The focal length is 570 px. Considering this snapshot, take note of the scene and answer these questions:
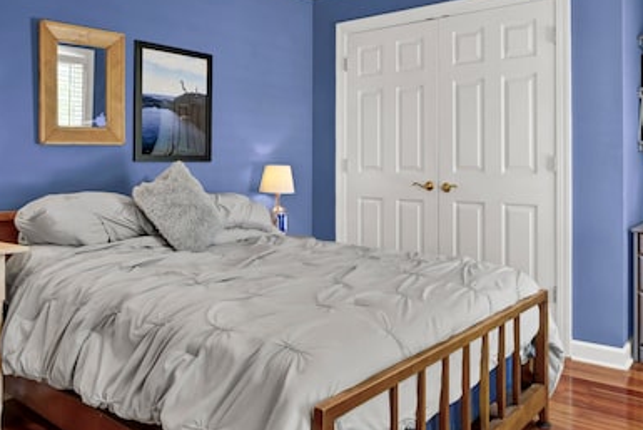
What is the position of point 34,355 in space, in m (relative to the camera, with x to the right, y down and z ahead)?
(-1.11, 0.54, 2.36)

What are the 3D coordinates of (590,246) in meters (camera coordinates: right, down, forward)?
(1.61, 0.19, 3.27)

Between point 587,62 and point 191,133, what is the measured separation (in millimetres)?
2536

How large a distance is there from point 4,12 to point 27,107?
0.48 m

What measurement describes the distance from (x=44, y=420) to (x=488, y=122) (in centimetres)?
295

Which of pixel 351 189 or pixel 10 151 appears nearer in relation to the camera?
pixel 10 151

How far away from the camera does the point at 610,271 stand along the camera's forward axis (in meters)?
3.21

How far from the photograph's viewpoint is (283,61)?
4.45m

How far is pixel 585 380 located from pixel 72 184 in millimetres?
2990

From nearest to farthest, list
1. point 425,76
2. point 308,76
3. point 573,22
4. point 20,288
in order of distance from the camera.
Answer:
point 20,288
point 573,22
point 425,76
point 308,76

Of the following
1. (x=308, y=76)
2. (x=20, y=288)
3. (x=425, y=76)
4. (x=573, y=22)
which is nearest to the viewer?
(x=20, y=288)

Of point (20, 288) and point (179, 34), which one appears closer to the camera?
point (20, 288)

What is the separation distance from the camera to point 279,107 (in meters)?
4.44

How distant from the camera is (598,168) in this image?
3208mm

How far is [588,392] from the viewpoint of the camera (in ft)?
9.38

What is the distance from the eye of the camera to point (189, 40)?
3.76 metres

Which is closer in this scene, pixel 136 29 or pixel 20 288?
pixel 20 288

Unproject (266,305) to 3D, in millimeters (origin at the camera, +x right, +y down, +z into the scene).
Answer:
(-174, 290, 1893)

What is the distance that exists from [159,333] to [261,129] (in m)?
2.66

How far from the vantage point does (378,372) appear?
1.59m

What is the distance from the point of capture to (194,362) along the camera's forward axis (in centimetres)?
167

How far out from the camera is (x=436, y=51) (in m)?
3.88

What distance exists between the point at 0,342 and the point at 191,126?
69.0 inches
